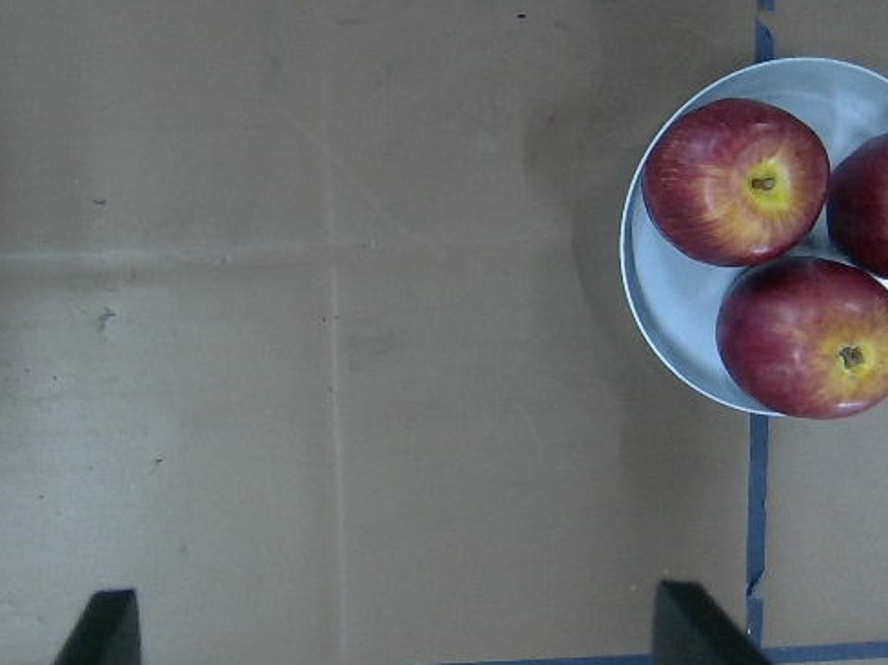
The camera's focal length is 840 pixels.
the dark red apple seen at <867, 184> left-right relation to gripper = right
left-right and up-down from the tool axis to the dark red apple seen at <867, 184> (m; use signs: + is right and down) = (0.241, -0.091)
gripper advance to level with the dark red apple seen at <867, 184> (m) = 0.244
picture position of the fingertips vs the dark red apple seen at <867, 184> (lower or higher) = lower
